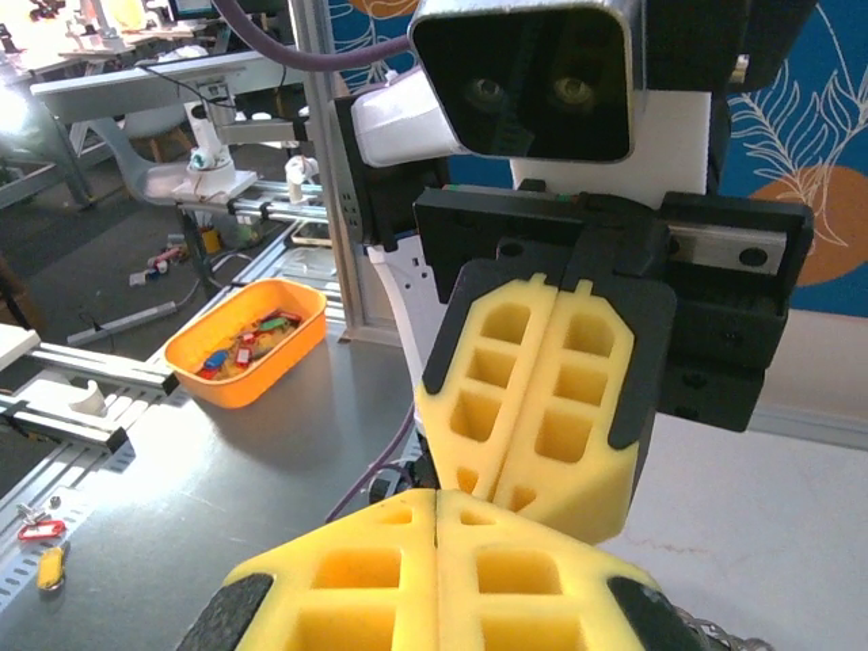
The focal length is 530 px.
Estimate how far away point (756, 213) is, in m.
0.128
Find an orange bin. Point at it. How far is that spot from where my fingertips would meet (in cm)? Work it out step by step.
Where the fingertips would meet: pixel (439, 516), depth ≈ 9.4 cm
Orange bin: pixel (191, 346), depth ≈ 81.8 cm
Ahead = object depth - fingertip depth = 81.8 - 9.4 = 72.4 cm
Right of the fingertips ≈ -37.0 cm
Down from the fingertips ≈ -0.1 cm
Distance = sqrt(ahead^2 + right^2 + down^2) = sqrt(72.4^2 + (-37.0)^2 + (-0.1)^2) = 81.3 cm
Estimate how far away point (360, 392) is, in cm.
78.1
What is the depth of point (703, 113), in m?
0.118
